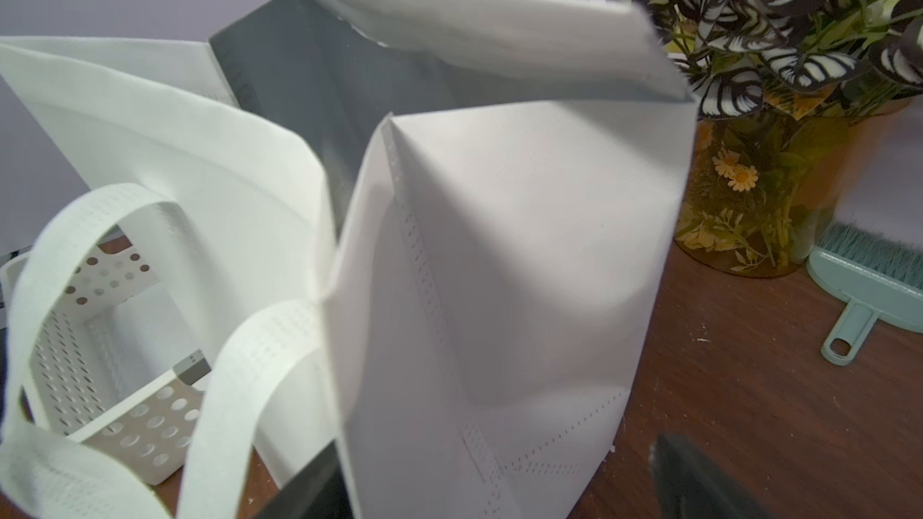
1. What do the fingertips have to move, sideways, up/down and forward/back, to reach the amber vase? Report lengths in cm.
right by 24.0, up by 0.7, forward by 25.3
